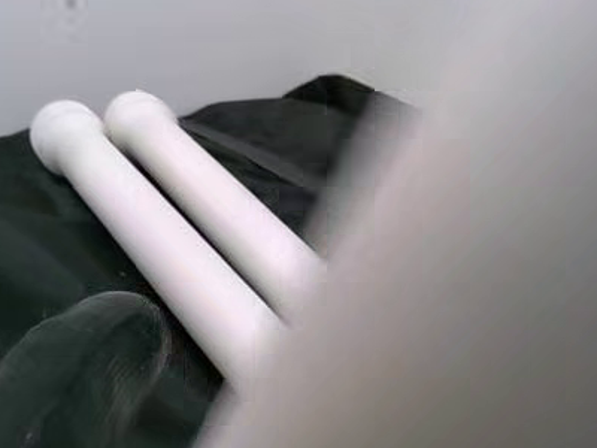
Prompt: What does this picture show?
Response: Two white rods with rounded ends lie side by side on dark, wrinkled material, with a large blurry pale shape covering the right side of the view.

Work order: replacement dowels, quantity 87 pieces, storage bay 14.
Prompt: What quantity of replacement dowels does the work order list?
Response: The work order lists 87 pieces.

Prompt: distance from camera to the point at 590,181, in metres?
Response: 0.107 m

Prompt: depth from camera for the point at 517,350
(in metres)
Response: 0.088 m

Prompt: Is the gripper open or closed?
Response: Can't tell from this view

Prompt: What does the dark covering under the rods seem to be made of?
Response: Fabric or thin plastic sheeting

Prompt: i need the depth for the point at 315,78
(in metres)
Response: 0.467 m

